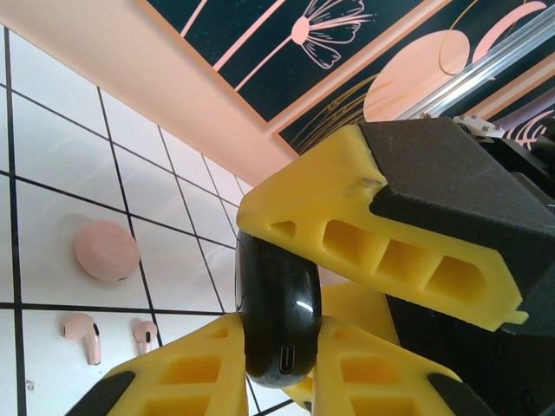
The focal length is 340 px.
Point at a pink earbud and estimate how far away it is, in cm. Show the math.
Location: (80, 327)
Edges: (68, 318), (100, 351)
Size in the image = √((100 - 68)² + (351 - 318)²) = 46 px
Real size ≈ 2.9 cm
Distance from the camera = focal length · real size / size in the image = 340 · 2.9 / 46 = 21.4 cm
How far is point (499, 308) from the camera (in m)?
0.07
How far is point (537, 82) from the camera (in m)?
0.71
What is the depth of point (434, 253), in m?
0.07
